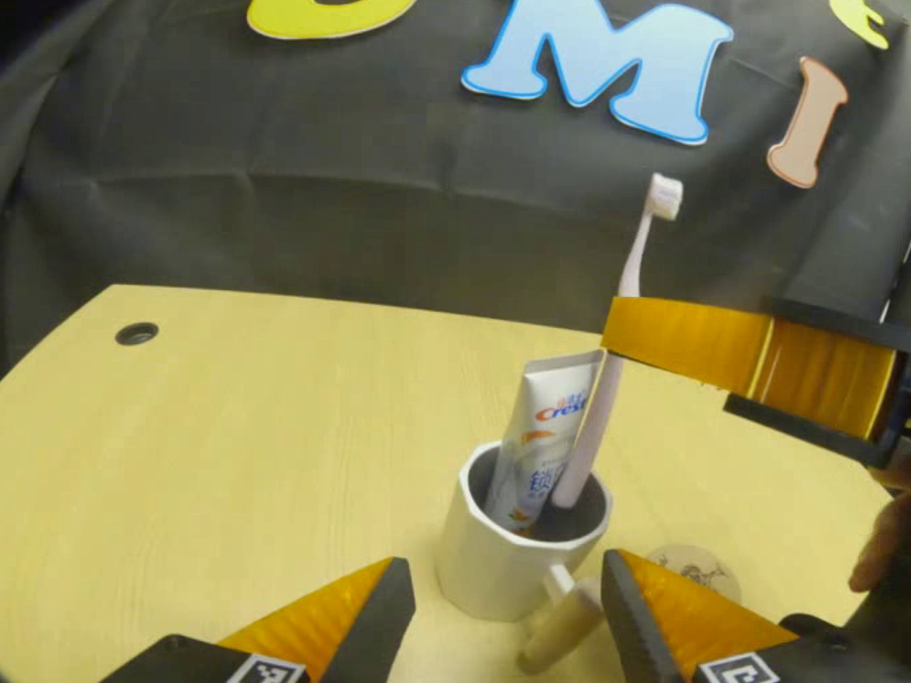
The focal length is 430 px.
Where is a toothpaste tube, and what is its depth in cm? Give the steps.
Position in the image: (545, 421)
Edge pixels: (507, 426), (572, 446)
Size in the image = √((572 - 507)² + (446 - 426)²) = 68 px
Real size ≈ 3.3 cm
Distance = focal length × real size / size in the image = 430 × 3.3 / 68 = 20.9 cm
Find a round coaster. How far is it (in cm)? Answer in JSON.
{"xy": [683, 559], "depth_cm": 32.9}
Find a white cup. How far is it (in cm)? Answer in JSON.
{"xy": [504, 570], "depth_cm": 20.8}
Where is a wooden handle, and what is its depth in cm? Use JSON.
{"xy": [575, 613], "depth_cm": 17.1}
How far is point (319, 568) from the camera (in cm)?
24.0
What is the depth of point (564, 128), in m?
0.515
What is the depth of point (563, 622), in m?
0.178
